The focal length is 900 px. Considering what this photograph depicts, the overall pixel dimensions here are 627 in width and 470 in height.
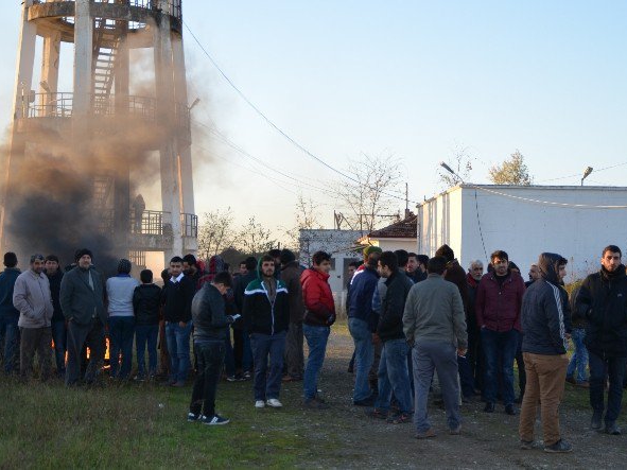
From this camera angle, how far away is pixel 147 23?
28.5m

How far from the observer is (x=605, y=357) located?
10.3 metres

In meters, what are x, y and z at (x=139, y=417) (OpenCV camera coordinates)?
(-1.98, 2.07, 10.28)

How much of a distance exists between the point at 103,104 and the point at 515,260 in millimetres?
15477

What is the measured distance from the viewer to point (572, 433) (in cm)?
1045

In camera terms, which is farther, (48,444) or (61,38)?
(61,38)

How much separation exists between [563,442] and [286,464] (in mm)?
2958

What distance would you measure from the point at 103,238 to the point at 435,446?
1970 centimetres

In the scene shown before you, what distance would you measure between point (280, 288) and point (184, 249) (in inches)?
740

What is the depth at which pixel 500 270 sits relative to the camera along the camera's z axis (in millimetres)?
11831

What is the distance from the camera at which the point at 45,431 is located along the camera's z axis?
9.09 m

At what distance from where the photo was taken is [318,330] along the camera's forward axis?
39.0 ft

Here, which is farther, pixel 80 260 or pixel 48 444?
pixel 80 260

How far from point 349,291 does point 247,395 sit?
7.80 feet

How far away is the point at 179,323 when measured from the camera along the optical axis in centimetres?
1350

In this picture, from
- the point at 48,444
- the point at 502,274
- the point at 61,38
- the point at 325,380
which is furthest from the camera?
the point at 61,38

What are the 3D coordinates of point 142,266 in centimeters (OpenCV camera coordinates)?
(-630, 117, 3335)

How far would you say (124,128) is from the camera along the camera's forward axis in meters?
28.1

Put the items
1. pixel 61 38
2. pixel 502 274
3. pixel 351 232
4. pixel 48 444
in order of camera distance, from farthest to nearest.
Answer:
1. pixel 351 232
2. pixel 61 38
3. pixel 502 274
4. pixel 48 444

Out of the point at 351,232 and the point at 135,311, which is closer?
the point at 135,311

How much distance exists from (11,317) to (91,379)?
1.95m

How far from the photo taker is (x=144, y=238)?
29592 mm

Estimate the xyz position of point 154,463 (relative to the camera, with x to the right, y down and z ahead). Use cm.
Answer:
(-141, 203, 803)
